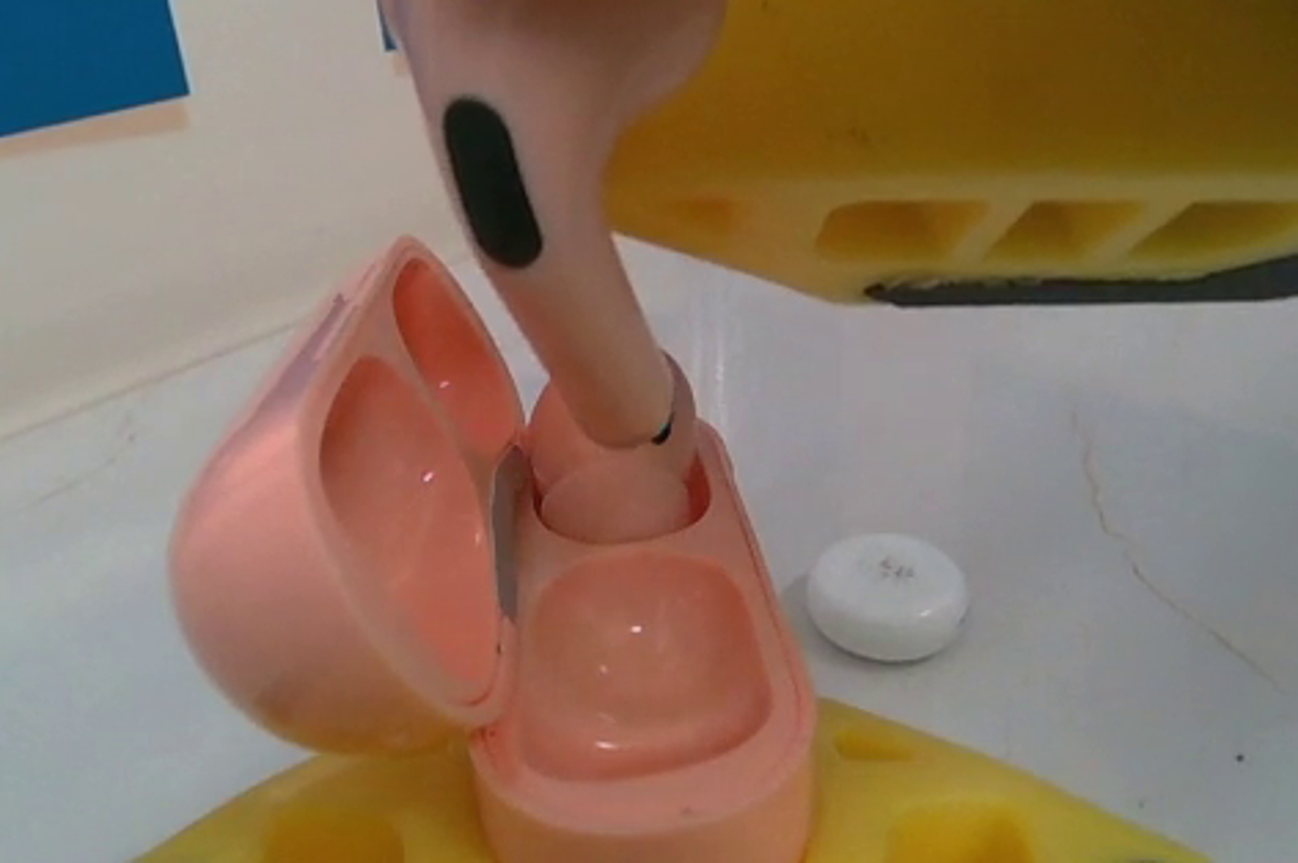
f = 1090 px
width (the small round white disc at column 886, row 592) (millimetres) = 48
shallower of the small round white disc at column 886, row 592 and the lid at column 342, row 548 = lid
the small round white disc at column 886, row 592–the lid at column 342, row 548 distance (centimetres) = 29.7
